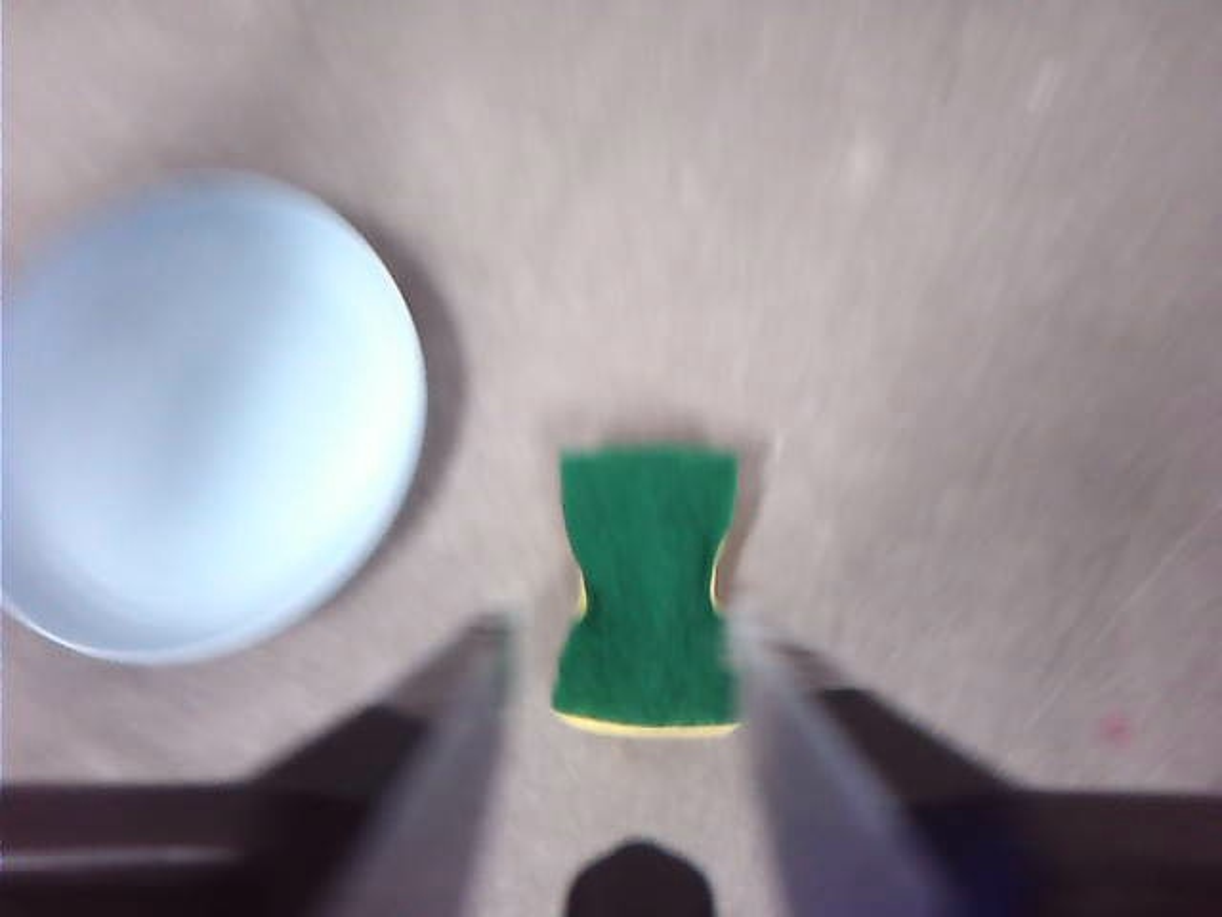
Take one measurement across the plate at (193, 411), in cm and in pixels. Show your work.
Actual size ≈ 20.8 cm
Opposite edges: (213, 178), (213, 656)
Size in the image = 656 - 178 = 478 px
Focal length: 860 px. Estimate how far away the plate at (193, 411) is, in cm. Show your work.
Depth = focal length * actual size / size in the image = 860 * 20.8 / 478 = 37.4 cm
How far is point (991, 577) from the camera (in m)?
0.332
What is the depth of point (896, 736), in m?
0.091
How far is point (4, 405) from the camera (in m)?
0.373
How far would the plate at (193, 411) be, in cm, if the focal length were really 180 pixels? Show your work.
Depth = focal length * actual size / size in the image = 180 * 20.8 / 478 = 7.8 cm
